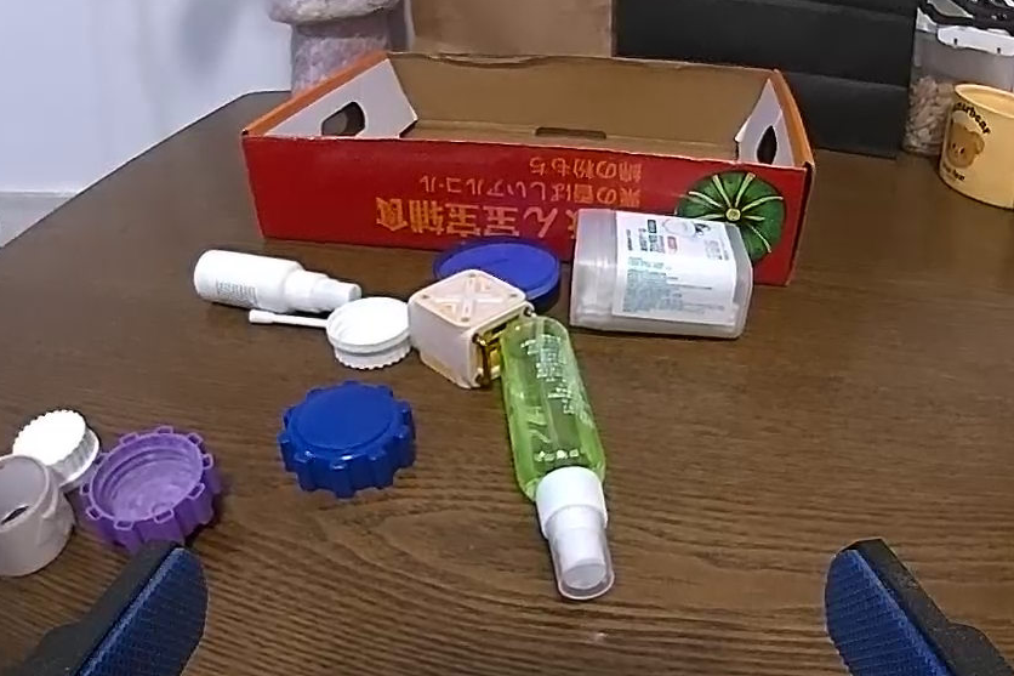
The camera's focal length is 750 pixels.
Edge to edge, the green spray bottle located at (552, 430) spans 0.032 metres.
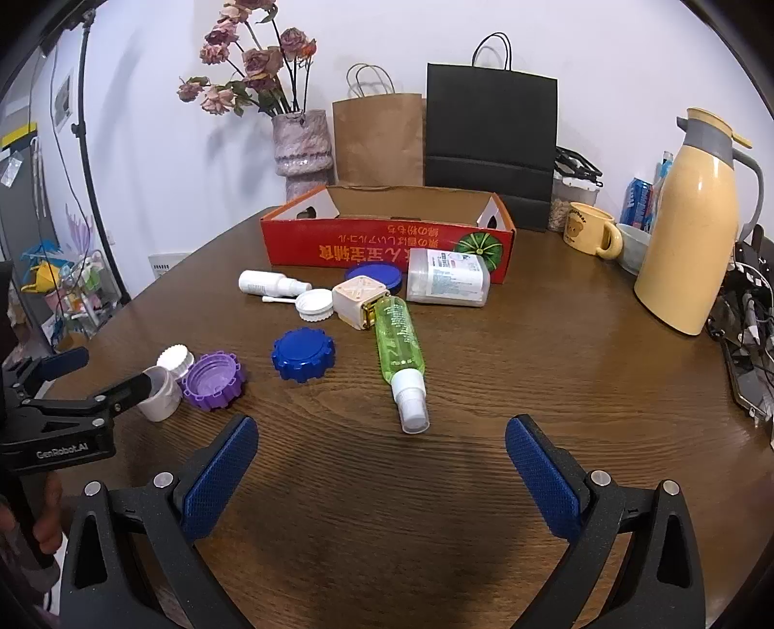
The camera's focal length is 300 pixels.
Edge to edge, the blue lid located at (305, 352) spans 0.053 metres.
